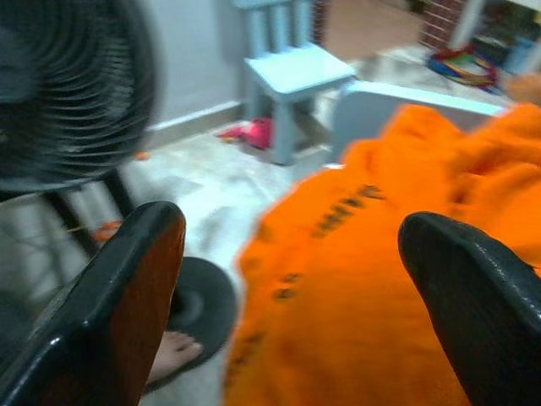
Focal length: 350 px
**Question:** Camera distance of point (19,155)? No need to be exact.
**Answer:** About 35 centimetres.

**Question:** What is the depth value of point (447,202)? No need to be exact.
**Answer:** Around 19 centimetres.

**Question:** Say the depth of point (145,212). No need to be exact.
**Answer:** Estimated at 9 centimetres.

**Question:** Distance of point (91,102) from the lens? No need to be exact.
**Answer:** It's roughly 34 centimetres from the lens.

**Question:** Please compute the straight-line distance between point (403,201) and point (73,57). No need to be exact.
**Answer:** Approximately 31 centimetres.

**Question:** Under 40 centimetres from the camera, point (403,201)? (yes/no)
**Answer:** Yes

